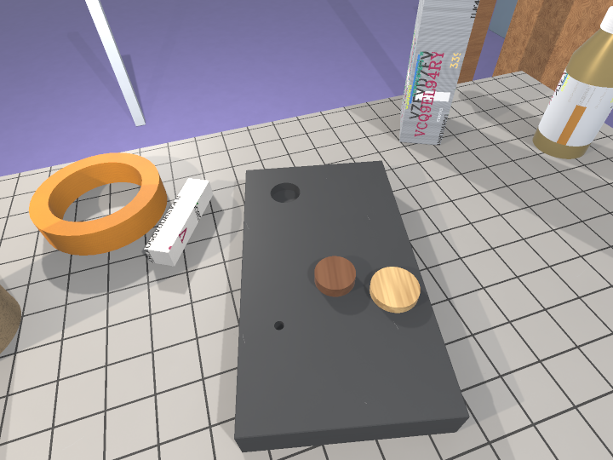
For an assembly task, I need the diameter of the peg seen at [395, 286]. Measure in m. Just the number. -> 0.03
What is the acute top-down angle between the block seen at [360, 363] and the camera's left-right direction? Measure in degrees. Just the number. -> 86
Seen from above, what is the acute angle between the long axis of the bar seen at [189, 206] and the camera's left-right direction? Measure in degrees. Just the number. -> 78
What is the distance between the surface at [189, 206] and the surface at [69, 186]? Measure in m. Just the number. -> 0.12
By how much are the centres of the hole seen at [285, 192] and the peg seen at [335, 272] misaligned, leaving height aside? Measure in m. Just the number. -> 0.09
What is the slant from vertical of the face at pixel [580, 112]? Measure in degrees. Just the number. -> 0
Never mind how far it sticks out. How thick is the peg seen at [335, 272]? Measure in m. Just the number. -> 0.03
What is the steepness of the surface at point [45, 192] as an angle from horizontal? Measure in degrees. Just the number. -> 1
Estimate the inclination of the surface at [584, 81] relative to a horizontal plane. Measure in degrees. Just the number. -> 89
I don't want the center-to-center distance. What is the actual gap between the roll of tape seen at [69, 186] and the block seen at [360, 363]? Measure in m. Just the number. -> 0.08
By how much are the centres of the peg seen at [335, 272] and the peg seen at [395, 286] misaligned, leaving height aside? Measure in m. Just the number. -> 0.04
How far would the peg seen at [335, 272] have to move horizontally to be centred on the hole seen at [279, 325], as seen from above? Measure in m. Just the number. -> 0.05
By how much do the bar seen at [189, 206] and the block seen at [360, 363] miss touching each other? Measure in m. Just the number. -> 0.03
